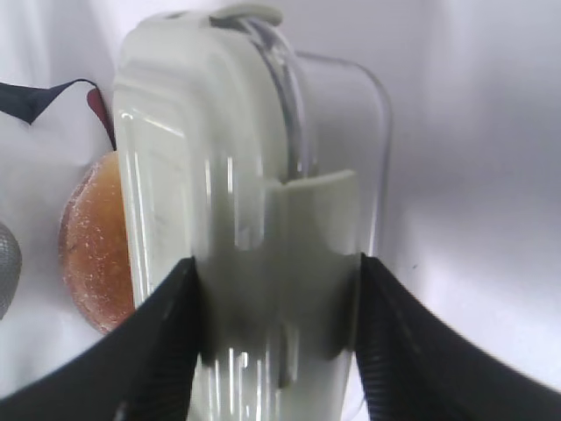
Prompt: which one closer to camera, the bread @ <92, 241> or point <439, 355>?
Response: That's point <439, 355>.

Prompt: i need the depth for the lunch box @ <229, 175>
Response: Looks like 9.2 cm.

Prompt: between point <281, 358> and point <439, 94> which is further from camera
Response: Point <439, 94> lies farther out.

